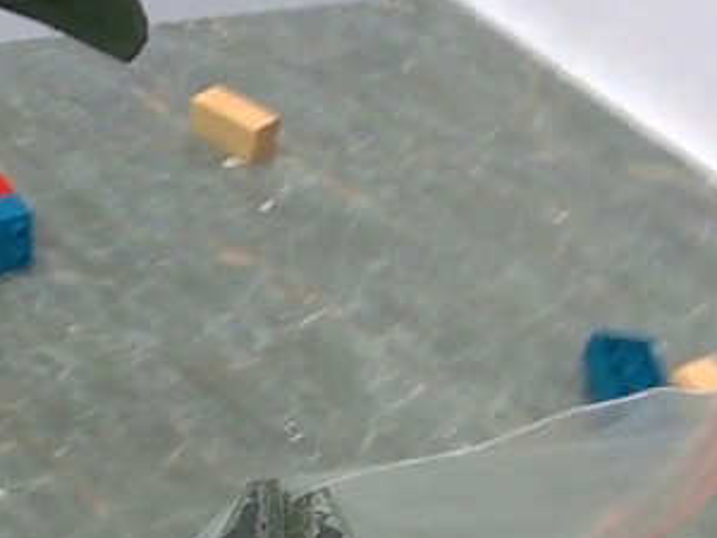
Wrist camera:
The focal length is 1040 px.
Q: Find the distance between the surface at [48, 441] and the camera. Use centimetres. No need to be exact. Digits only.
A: 43
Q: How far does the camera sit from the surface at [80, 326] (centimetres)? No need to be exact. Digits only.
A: 49
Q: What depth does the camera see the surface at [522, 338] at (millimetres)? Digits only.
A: 551
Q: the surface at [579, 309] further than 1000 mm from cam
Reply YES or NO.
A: NO.
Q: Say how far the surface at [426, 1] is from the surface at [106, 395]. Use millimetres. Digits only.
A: 552
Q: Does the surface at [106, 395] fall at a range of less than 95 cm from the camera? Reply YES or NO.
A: YES.
